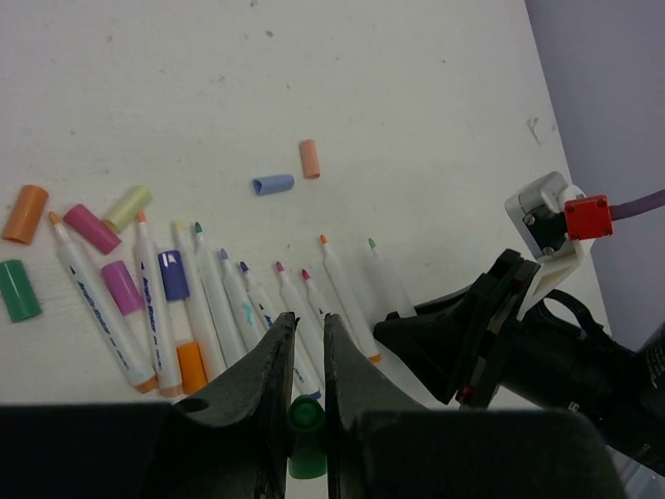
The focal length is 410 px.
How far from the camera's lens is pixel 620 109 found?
638mm

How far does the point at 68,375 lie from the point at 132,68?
19.4 cm

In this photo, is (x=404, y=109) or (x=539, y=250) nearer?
(x=539, y=250)

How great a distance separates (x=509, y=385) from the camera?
25.2cm

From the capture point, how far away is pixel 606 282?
669 millimetres

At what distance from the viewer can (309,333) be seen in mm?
299

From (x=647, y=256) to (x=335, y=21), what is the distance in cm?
58.8

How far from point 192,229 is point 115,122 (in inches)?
3.17

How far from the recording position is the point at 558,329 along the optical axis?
9.60 inches

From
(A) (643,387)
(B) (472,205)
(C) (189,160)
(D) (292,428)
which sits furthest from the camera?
(B) (472,205)

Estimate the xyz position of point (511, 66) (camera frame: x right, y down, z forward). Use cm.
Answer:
(25.9, -28.0, 60.2)

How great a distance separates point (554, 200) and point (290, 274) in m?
0.183

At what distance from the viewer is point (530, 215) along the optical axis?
0.212 m

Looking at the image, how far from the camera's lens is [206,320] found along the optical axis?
9.99 inches

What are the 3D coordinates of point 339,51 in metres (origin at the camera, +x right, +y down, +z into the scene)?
(0.000, -0.192, 0.385)

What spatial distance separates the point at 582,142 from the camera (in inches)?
26.90

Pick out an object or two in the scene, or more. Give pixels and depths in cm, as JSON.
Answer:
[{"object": "green pen cap", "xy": [303, 442], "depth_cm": 10.6}]
